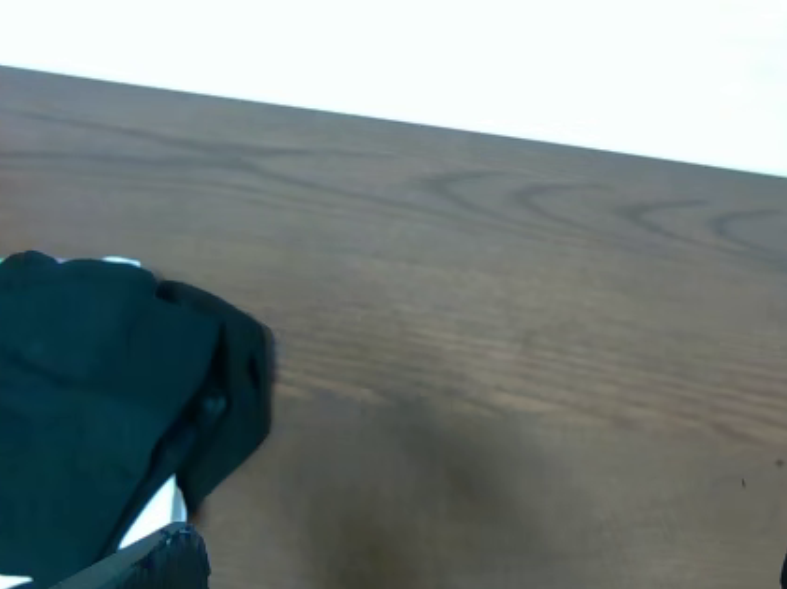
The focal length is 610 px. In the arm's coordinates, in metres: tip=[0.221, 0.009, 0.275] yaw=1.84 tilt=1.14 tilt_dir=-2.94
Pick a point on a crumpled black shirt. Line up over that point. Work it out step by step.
Crumpled black shirt: at (32, 430)
Spot straight below the gripper: below the image
Error right in the image ≈ -0.188 m
Error up in the image ≈ 0.108 m
Image right, in the arm's axes = (cos(yaw), sin(yaw)) = (cos(1.84), sin(1.84)) = (-0.266, 0.964)
Image up, in the arm's axes = (-sin(yaw), cos(yaw)) = (-0.964, -0.266)
Move = error right × image right + error up × image up = -0.188 × (-0.266, 0.964) + 0.108 × (-0.964, -0.266) = (-0.054, -0.210) m
Goal = tip + move = (0.221, 0.009) + (-0.054, -0.210) = (0.167, -0.201) m
Length of the move = √((-0.054)² + (-0.210)²) = 0.217 m
Lined up already (within 0.02 m)? 0.217 ≥ 0.02, so no
